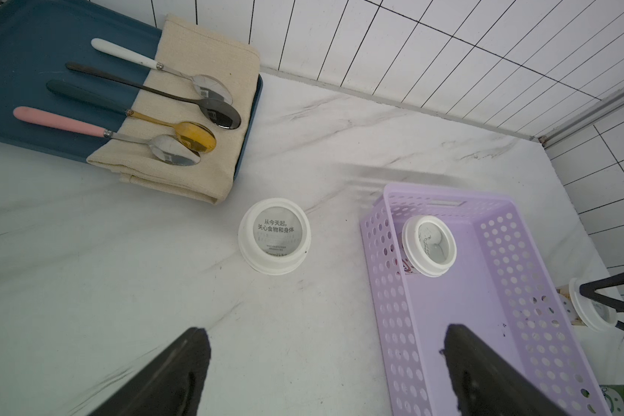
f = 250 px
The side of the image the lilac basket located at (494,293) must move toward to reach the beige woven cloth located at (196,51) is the left.
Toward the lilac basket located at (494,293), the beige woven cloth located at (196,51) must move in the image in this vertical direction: down.
